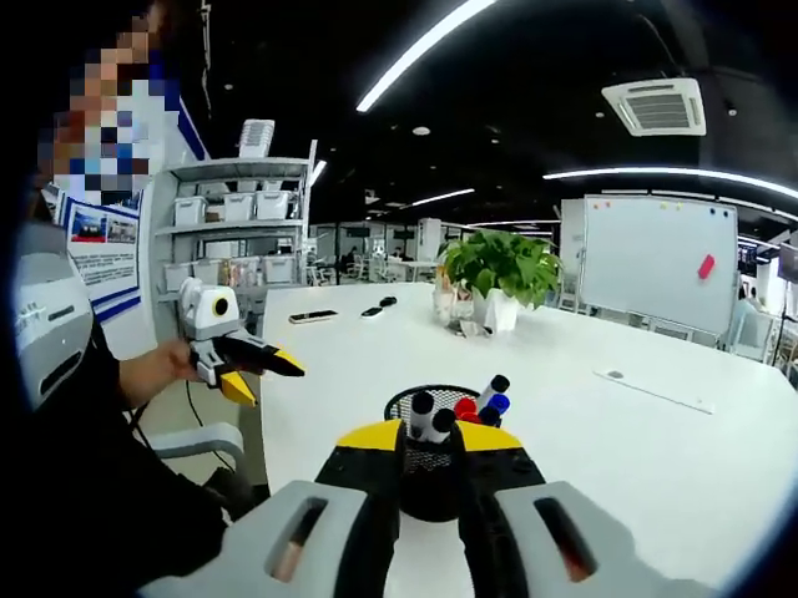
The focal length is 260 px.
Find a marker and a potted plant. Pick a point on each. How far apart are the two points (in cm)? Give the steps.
Marker: pixel (422, 404), depth ≈ 15.3 cm
Potted plant: pixel (508, 270), depth ≈ 66.0 cm
Difference across the image ≈ 27.7 cm
Depth difference = 66.0 − 15.3 = 50.7 cm
Straight-line distance = √(difference across the image² + depth difference²) = √(27.7² + 50.7²) = 57.8 cm
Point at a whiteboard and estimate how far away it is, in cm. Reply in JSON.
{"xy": [627, 223], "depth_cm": 95.2}
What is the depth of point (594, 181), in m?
3.48
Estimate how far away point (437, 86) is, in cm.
197.9
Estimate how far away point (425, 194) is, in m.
5.34
